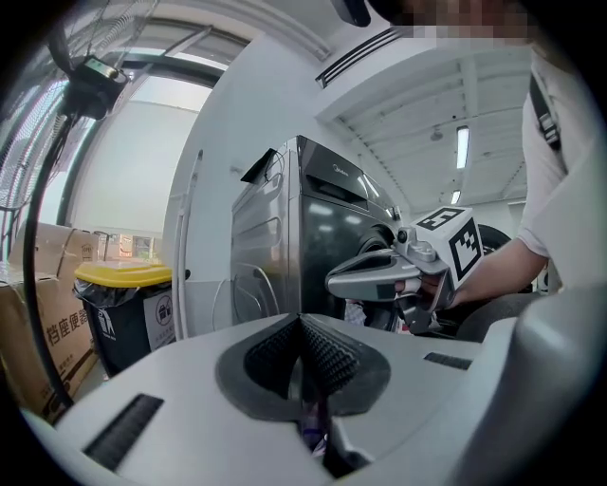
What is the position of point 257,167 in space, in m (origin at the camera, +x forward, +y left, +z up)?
(0.344, 0.112, 0.195)

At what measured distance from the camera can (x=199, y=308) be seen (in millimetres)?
477

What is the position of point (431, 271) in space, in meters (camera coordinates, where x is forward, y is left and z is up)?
(0.120, -0.138, -0.031)

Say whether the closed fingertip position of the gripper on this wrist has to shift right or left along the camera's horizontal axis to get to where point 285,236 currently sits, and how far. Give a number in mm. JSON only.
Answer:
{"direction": "left", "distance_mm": 32}

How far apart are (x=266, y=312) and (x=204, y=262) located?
0.62 metres

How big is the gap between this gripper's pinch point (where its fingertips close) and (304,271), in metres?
0.09

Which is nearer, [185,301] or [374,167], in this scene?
[185,301]

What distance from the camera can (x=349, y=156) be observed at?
74.62 inches

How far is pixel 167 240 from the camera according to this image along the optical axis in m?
0.58

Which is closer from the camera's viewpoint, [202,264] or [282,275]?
[282,275]

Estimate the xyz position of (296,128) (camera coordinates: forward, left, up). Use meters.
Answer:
(1.239, 0.042, 1.152)

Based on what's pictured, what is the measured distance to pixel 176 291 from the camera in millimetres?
342

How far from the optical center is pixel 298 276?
0.664 ft

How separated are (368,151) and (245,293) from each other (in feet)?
9.72

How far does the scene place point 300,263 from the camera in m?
0.20

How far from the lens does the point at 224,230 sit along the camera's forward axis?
2.568 ft

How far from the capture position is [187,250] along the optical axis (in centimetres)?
64.4

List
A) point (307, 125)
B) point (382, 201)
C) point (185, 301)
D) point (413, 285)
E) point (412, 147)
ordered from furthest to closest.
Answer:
point (412, 147) > point (307, 125) > point (382, 201) > point (185, 301) > point (413, 285)

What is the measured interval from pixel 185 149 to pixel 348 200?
98.1cm

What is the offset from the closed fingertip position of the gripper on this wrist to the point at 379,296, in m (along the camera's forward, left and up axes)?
(0.030, -0.078, -0.006)

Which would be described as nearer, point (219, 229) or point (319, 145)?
point (319, 145)

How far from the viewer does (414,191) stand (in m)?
3.43

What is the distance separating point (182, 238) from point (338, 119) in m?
2.39

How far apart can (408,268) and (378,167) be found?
3.30 m

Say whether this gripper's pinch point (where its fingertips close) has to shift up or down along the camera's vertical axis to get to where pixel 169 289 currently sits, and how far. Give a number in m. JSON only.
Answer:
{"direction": "down", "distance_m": 0.117}

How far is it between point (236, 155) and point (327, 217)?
3.152 ft

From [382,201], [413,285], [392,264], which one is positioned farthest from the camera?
[382,201]
